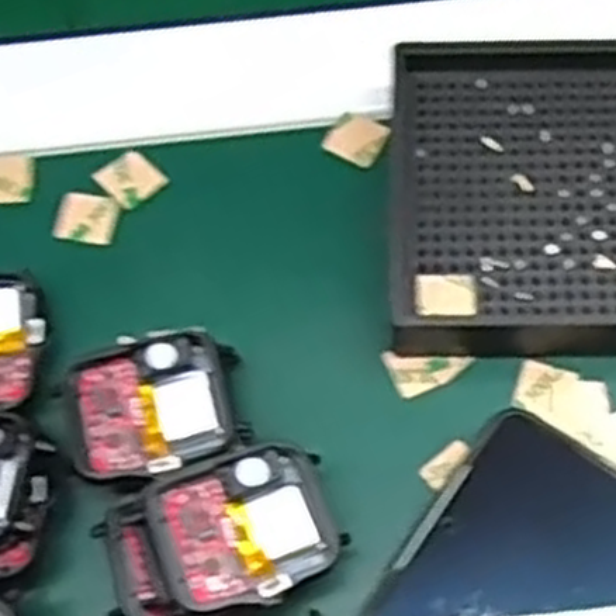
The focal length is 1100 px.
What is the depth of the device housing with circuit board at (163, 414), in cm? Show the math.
Edge pixels: (66, 402), (233, 403)
Real span ≈ 4.6 cm
Span in the image = √((233 - 66)² + (403 - 402)²) = 167 px
Depth = focal length × real span / span in the image = 1100 × 4.6 / 167 = 30.3 cm
